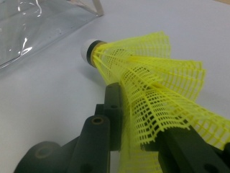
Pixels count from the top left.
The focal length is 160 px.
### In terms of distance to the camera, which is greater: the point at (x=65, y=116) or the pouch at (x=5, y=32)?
The pouch at (x=5, y=32).

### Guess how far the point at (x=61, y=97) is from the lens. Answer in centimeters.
~15.0 cm.

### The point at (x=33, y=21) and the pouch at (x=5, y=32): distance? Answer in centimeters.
~4.2 cm.

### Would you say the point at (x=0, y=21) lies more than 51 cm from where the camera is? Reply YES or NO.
NO.

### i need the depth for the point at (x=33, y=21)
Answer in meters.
~0.233 m.

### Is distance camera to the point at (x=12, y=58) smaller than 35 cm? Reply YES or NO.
YES.

